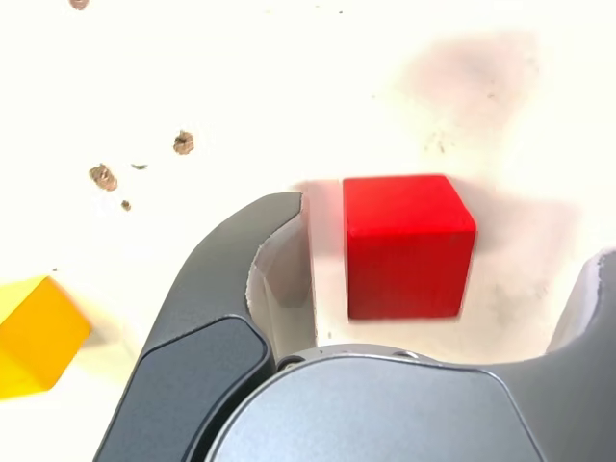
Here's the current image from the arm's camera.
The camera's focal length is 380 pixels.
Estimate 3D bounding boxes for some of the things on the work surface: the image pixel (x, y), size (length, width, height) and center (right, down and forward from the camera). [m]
1. red cube: [409, 241]; [0.039, 0.035, 0.045]; [0.032, 0.002, 0.139] m

